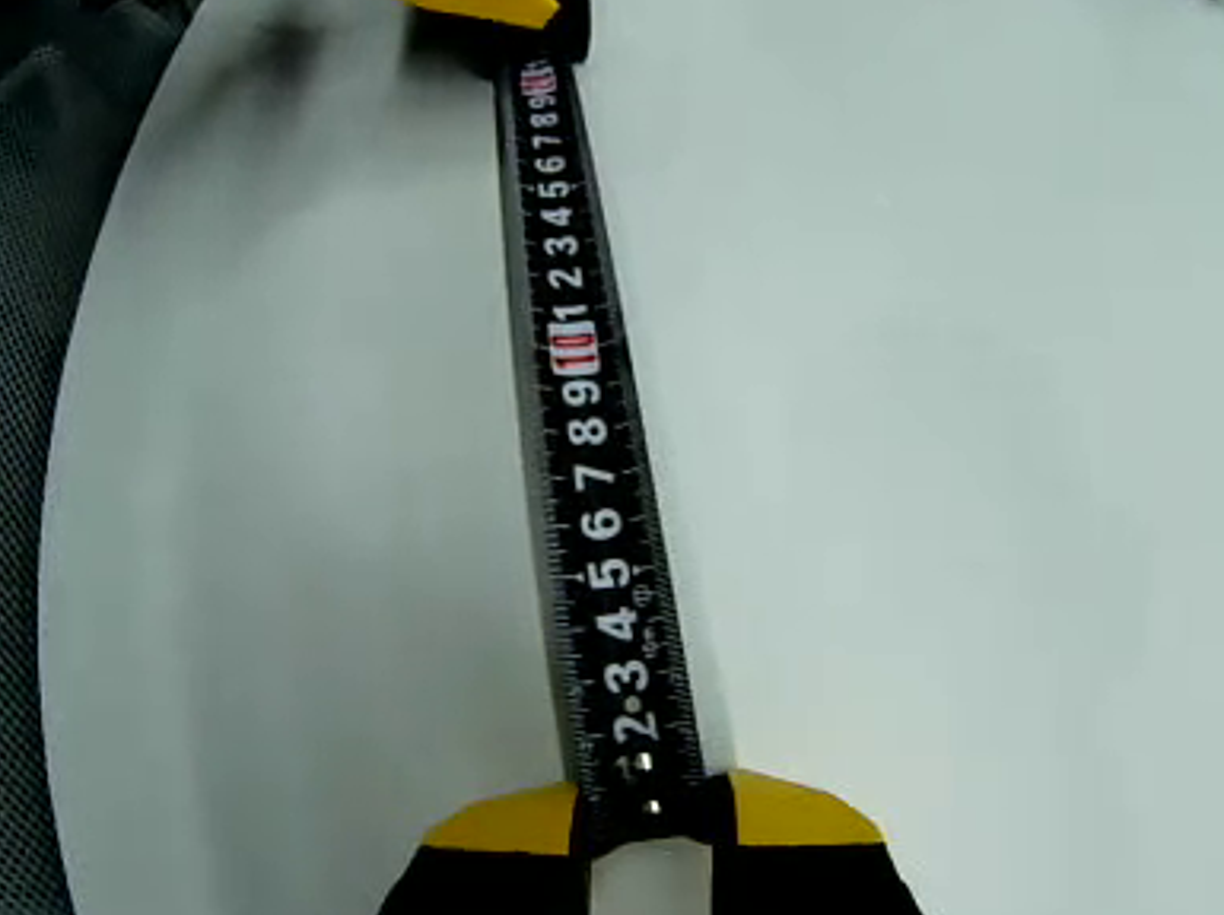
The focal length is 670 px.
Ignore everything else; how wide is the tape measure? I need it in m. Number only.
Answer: 0.024
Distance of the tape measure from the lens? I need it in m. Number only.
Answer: 0.119
